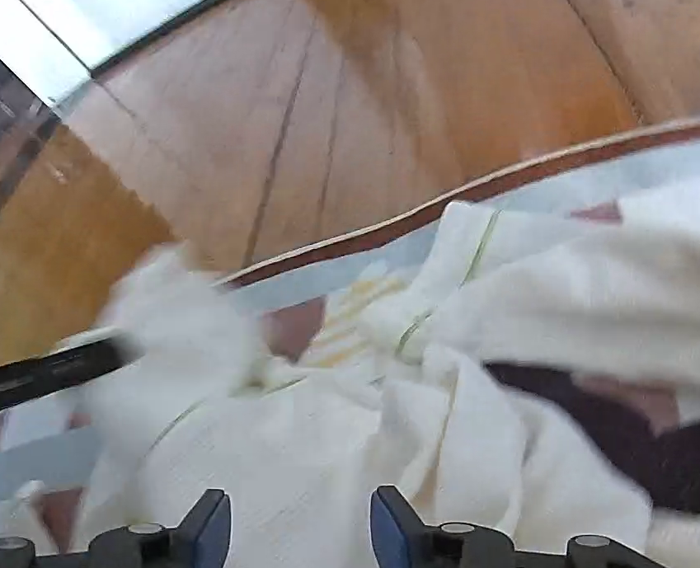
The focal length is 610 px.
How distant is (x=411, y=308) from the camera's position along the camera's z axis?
0.328 meters

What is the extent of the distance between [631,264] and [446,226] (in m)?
0.119

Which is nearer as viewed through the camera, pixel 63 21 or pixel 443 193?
pixel 443 193

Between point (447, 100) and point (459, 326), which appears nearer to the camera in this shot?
point (459, 326)

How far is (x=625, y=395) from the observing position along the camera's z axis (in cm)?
22.8

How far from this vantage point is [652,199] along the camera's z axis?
0.294m

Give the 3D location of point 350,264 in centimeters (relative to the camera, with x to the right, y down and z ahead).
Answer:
(0.0, -1.3, 38.8)

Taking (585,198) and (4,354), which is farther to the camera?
(4,354)

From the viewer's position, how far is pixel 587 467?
8.20 inches

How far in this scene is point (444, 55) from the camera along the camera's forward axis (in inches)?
21.51

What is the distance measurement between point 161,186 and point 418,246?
43.1cm

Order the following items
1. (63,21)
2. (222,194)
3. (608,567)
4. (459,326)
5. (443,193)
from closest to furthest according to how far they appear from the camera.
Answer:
(608,567), (459,326), (443,193), (222,194), (63,21)

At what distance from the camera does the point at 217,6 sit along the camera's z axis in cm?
138.5

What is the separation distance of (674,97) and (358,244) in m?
0.240

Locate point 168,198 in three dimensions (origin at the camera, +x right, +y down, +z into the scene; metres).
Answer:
(-0.198, -0.098, 0.656)

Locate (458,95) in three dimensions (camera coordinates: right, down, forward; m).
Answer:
(0.090, -0.157, 0.486)

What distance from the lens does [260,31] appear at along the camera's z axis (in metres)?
0.971

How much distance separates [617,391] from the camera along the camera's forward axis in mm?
230

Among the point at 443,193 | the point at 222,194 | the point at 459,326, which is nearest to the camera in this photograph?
the point at 459,326

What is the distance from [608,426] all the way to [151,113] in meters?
0.927

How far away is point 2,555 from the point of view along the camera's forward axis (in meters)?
0.074

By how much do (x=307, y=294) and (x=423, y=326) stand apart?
104mm

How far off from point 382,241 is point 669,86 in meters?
0.232
